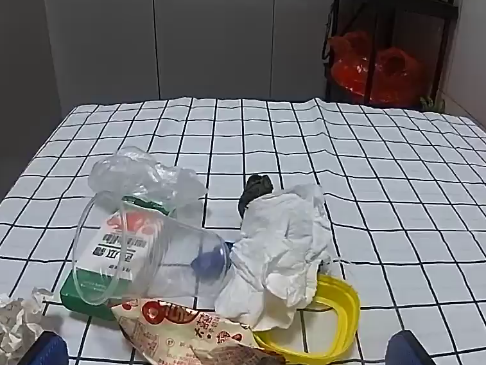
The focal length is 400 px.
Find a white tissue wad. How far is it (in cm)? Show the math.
Location: (283, 247)
Endpoints: (237, 241), (320, 269)
Apparent size = √((320 − 237)² + (269 − 241)²) = 88 px
Real size ≈ 6.4 cm
Distance from the camera = focal length × real size / apparent size = 400 × 6.4 / 88 = 29.1 cm
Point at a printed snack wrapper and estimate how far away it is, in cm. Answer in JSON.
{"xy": [199, 344], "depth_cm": 25.1}
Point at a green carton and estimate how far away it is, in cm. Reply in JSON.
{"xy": [103, 273], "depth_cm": 28.0}
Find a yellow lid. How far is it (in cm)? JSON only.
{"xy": [328, 324], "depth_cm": 27.4}
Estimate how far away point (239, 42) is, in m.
1.097
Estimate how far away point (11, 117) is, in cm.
90.0
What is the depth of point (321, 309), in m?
0.283
